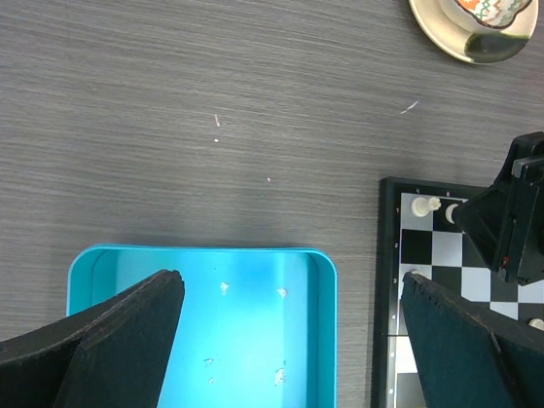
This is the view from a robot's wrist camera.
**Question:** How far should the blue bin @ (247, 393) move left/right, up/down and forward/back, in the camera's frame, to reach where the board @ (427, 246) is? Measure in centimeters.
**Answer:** 16 centimetres right, 12 centimetres up and 3 centimetres forward

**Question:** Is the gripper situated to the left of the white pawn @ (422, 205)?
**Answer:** yes

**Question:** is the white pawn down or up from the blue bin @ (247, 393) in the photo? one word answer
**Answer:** up

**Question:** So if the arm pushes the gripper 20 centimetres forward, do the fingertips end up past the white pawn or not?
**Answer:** yes

